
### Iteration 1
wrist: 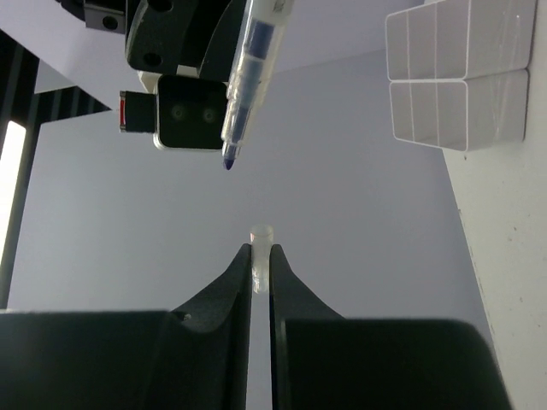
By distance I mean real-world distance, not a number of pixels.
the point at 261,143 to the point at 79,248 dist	59.3 centimeters

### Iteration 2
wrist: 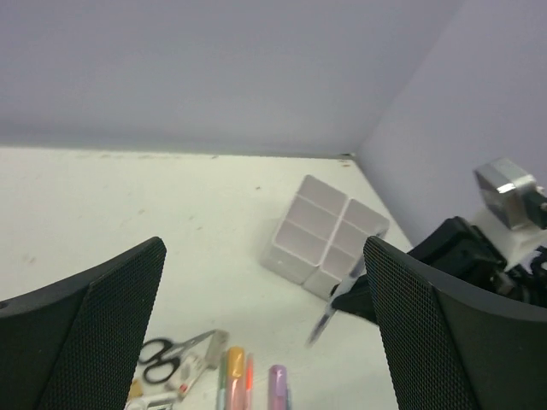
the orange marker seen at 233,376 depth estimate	47.0 centimeters
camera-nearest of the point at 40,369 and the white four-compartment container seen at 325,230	the point at 40,369

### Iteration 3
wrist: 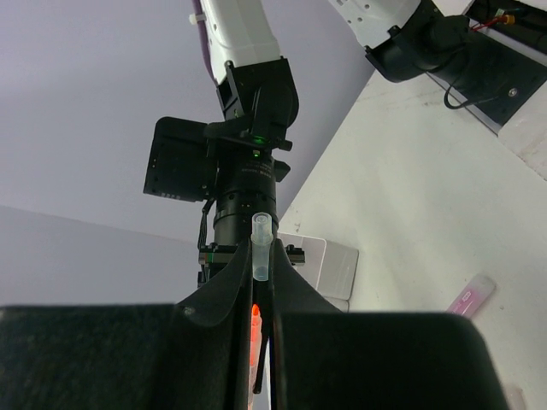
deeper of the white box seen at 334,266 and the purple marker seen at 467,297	the white box
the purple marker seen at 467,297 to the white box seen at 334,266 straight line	22.5 centimeters
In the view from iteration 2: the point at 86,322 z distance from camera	9.1 centimeters
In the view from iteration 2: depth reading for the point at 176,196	66.2 centimeters
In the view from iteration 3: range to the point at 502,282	34.9 centimeters
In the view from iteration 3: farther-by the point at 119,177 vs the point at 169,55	18.4 centimeters
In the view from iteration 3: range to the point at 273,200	30.8 centimeters
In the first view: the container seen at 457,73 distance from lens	43.3 centimeters
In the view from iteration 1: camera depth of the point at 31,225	100.5 centimeters
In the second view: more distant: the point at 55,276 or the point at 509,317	the point at 55,276
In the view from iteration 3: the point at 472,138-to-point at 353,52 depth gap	26.8 centimeters
